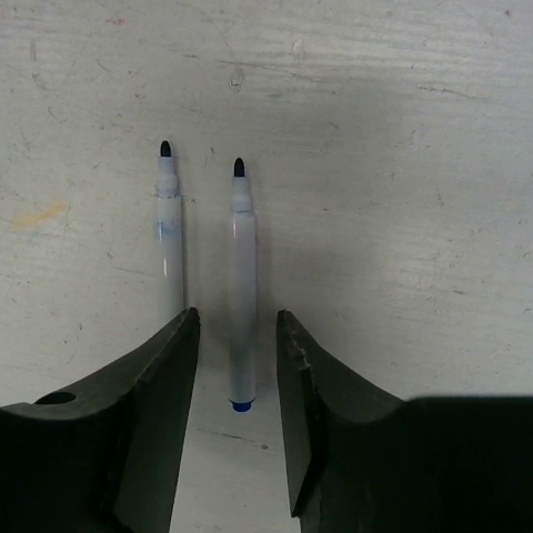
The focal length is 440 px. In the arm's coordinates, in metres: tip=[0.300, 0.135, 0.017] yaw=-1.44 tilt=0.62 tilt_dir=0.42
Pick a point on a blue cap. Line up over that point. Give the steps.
Blue cap: pixel (240, 405)
Going straight down, the gripper lands at: (238, 317)
Error right in the image ≈ 0.001 m
Error up in the image ≈ -0.035 m
Image right, in the arm's axes = (cos(yaw), sin(yaw)) = (cos(-1.44), sin(-1.44)) = (0.130, -0.991)
Image up, in the arm's axes = (-sin(yaw), cos(yaw)) = (0.991, 0.130)
Move = error right × image right + error up × image up = 0.001 × (0.130, -0.991) + (-0.035) × (0.991, 0.130) = (-0.035, -0.006) m
Goal = tip + move = (0.300, 0.135) + (-0.035, -0.006) = (0.265, 0.129) m
Length of the move = √((-0.035)² + (-0.006)²) = 0.036 m
Lined up before moving (within 0.02 m)? 0.036 ≥ 0.02, so no
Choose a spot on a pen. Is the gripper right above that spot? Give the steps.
Pen: pixel (243, 221)
Going straight down, the gripper lands at: (238, 317)
Error right in the image ≈ 0.003 m
Error up in the image ≈ 0.035 m
Image right, in the arm's axes = (cos(yaw), sin(yaw)) = (cos(-1.44), sin(-1.44)) = (0.130, -0.991)
Image up, in the arm's axes = (-sin(yaw), cos(yaw)) = (0.991, 0.130)
Move = error right × image right + error up × image up = 0.003 × (0.130, -0.991) + 0.035 × (0.991, 0.130) = (0.035, 0.002) m
Goal = tip + move = (0.300, 0.135) + (0.035, 0.002) = (0.335, 0.137) m
Length of the move = √(0.035² + 0.002²) = 0.035 m
Lined up (within 0.02 m)? 0.035 ≥ 0.02, so no
